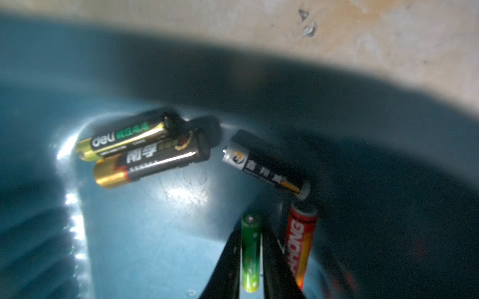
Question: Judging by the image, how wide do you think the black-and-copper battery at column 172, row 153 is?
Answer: 0.012 m

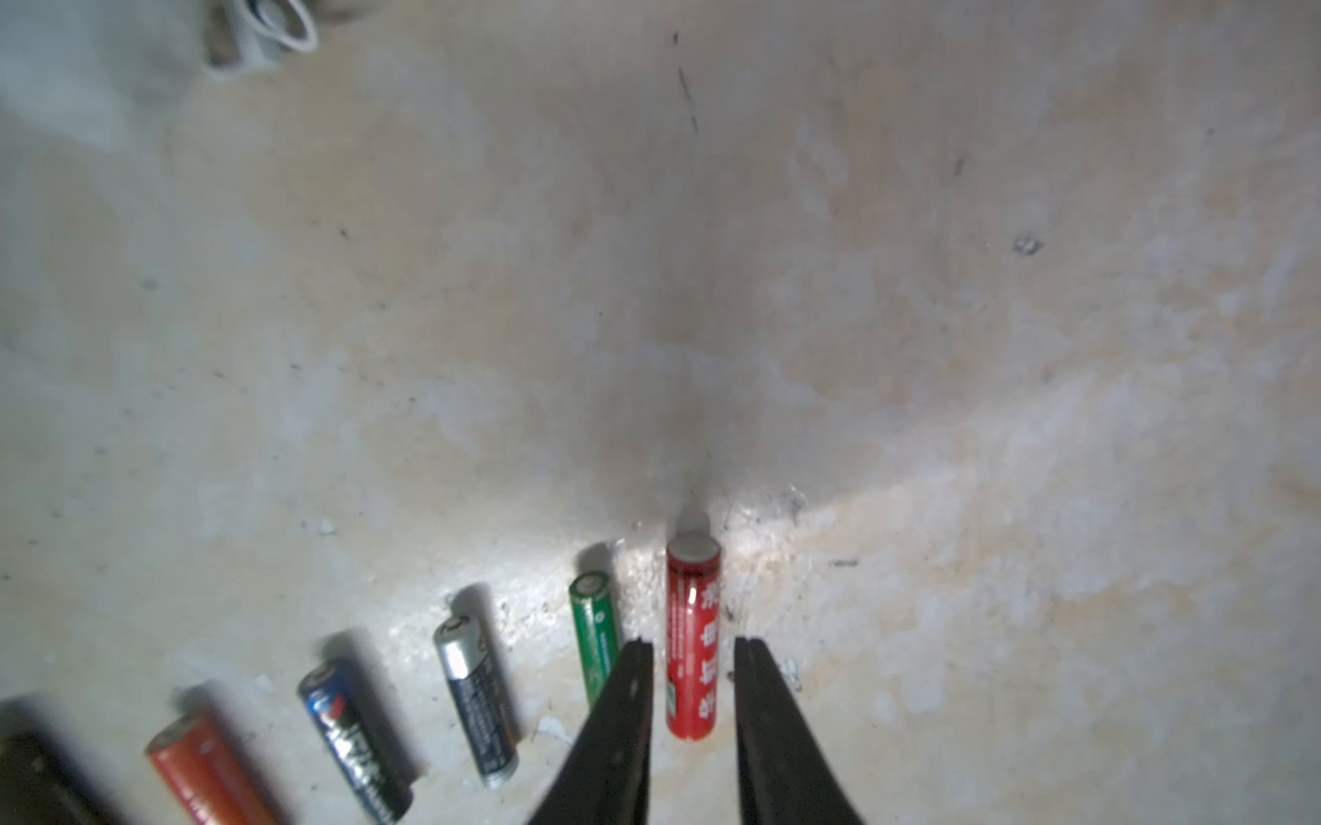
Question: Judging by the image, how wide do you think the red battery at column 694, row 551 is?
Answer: 0.012 m

